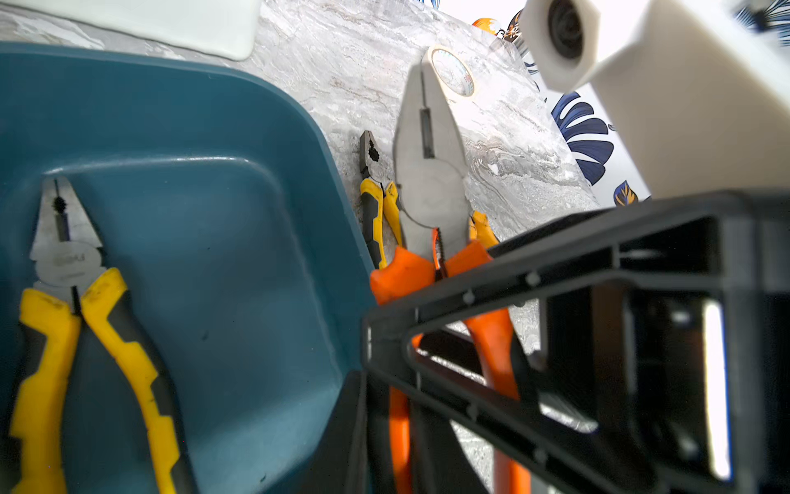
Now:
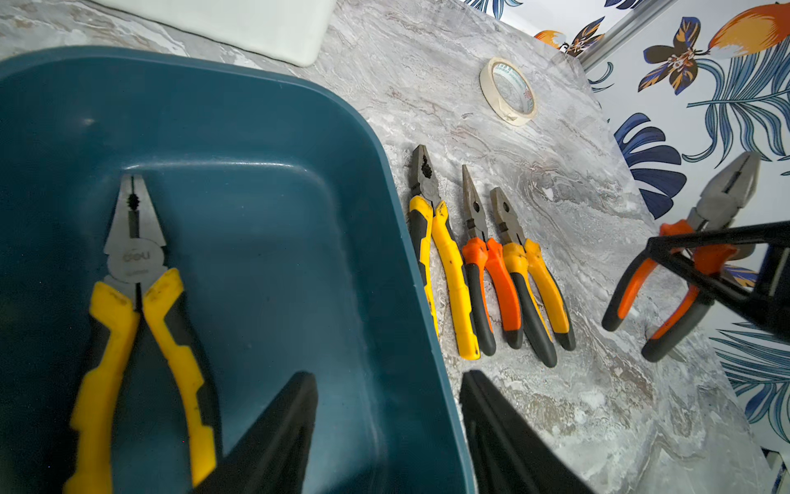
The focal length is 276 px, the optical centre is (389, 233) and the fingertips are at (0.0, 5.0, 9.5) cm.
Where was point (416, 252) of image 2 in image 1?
[366, 232]
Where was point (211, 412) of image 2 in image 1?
[169, 403]
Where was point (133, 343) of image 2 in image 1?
[75, 346]
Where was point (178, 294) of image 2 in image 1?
[121, 292]
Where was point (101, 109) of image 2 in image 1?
[9, 110]
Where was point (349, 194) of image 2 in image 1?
[294, 182]
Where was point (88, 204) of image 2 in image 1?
[7, 212]
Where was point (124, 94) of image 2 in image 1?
[34, 92]
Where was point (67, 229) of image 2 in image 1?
out of view
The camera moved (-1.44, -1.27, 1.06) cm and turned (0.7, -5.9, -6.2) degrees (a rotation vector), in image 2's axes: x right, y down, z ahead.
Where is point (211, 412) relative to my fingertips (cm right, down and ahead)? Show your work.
Same point in image 1: (169, 403)
Lens distortion: small
Without the rotation = (169, 403) rotated by (-0.7, 5.9, 6.2) degrees = (195, 373)
Disparity in y = 373 − 412 = -39 px
Pixels from centre = 373 − 233 = 140 px
Depth = (focal length × move down − pixels from centre × move ahead) / disparity = (276 × (-1.27) − 140 × 1.06) / (-39) = (-350.52 − 148.4) / (-39) = -498.92 / (-39) = 12.8 cm
Right of the camera ≈ -8.3 cm
Down from the camera ≈ 7.8 cm
From the fingertips = (right, down, depth) − fingertips = (-8.3, 7.8, 12.8) − (0.0, 5.0, 9.5) = (-8.3, 2.8, 3.3) cm
Between the fingers? no
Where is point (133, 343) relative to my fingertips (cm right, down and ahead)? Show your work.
Same point in image 1: (75, 346)
Lens distortion: small
Without the rotation = (75, 346) rotated by (-0.7, 5.9, 6.2) degrees = (123, 308)
Disparity in y = 308 − 343 = -35 px
Pixels from centre = 308 − 233 = 75 px
Depth = (focal length × move down − pixels from centre × move ahead) / disparity = (276 × (-1.27) − 75 × 1.06) / (-35) = (-350.52 − 79.5) / (-35) = -430.02 / (-35) = 12.3 cm
Right of the camera ≈ -11.5 cm
Down from the camera ≈ 4.6 cm
From the fingertips = (right, down, depth) − fingertips = (-11.5, 4.6, 12.3) − (0.0, 5.0, 9.5) = (-11.5, -0.4, 2.8) cm
Between the fingers? no
